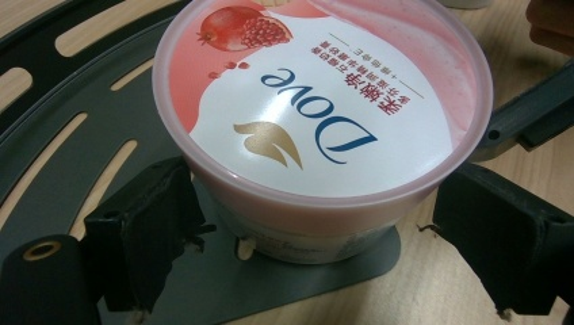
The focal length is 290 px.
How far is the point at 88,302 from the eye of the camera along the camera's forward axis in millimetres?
49

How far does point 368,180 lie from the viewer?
6.1 cm

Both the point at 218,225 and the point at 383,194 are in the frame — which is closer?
the point at 383,194

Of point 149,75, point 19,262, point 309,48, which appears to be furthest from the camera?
point 149,75

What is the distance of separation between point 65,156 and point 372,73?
0.545 ft

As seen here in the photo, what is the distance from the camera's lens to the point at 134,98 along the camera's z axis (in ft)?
0.585

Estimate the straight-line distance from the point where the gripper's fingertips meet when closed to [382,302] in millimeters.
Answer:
61

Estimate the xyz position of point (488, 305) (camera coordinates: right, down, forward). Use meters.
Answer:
(0.084, 0.060, 0.121)

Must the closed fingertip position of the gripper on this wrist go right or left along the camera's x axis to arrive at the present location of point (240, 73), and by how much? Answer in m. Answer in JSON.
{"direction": "left", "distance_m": 0.022}

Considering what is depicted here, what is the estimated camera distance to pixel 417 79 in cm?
7.2

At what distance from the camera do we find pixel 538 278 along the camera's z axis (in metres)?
0.062

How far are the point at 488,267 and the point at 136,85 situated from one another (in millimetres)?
196

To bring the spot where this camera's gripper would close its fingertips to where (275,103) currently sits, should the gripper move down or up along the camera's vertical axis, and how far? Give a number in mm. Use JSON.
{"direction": "up", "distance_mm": 20}

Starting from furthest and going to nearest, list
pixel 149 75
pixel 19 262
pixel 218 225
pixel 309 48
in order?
pixel 149 75 > pixel 218 225 > pixel 309 48 > pixel 19 262

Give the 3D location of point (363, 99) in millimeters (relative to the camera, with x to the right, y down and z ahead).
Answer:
(18, -15, 69)

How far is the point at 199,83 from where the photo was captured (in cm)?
7.2

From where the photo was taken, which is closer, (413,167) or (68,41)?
(413,167)

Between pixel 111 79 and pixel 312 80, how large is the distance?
167 mm

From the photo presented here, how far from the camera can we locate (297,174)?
62mm

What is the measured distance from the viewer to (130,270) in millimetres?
61

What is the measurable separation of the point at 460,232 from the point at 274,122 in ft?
0.198

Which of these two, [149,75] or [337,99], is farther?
[149,75]

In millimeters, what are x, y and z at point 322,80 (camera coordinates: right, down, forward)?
(9, -20, 72)

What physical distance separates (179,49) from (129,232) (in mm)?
47

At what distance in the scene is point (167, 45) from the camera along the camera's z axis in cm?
7.7

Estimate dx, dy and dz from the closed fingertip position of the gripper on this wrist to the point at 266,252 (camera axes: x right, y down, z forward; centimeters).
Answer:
(-1.9, 3.2, 1.1)

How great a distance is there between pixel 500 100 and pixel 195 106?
187 mm
